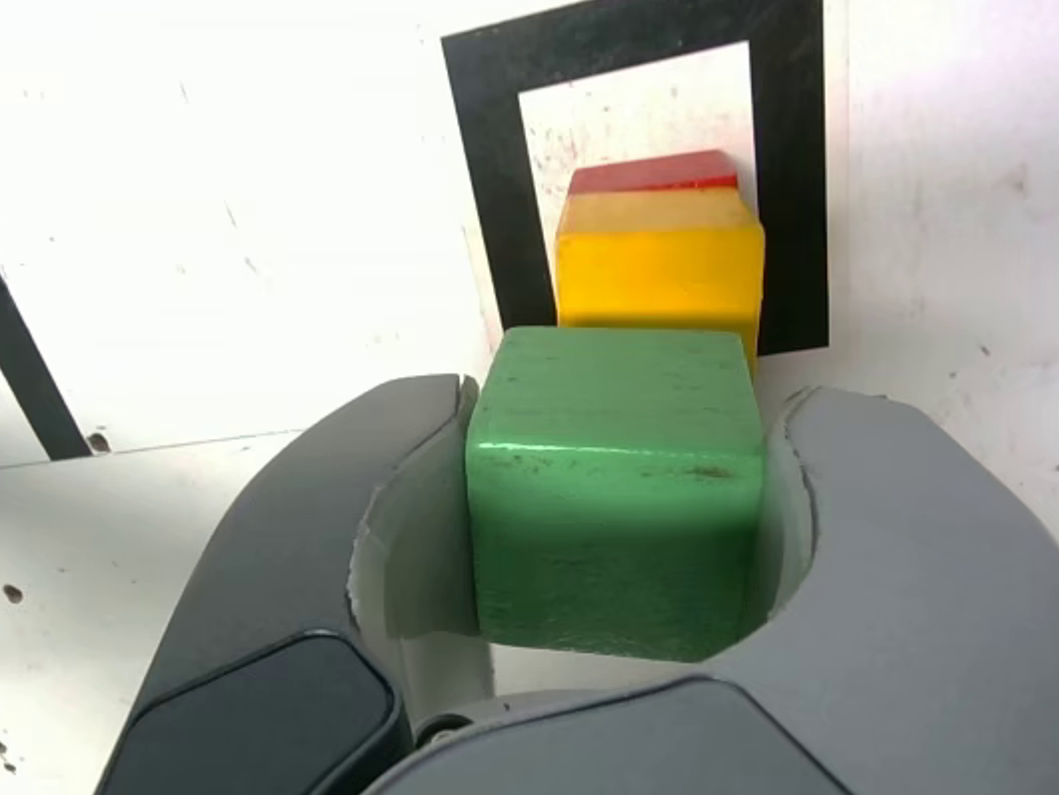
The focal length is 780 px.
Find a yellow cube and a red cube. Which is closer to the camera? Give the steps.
Yellow cube: pixel (658, 278), depth ≈ 15.4 cm
Red cube: pixel (650, 174), depth ≈ 19.5 cm
Comparison: 15.4 < 19.5
Answer: yellow cube
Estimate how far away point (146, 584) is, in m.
0.332
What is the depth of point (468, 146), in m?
0.225
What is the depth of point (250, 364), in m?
0.271
